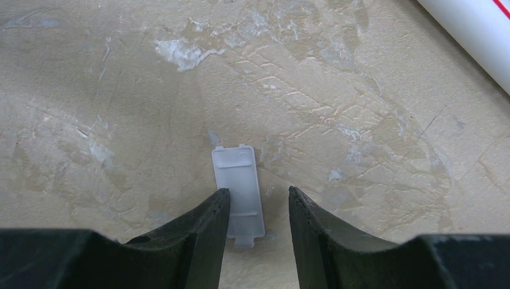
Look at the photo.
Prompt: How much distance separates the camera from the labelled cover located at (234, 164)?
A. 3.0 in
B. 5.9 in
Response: B. 5.9 in

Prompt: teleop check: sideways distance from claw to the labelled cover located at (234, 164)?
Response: left 0.5 in

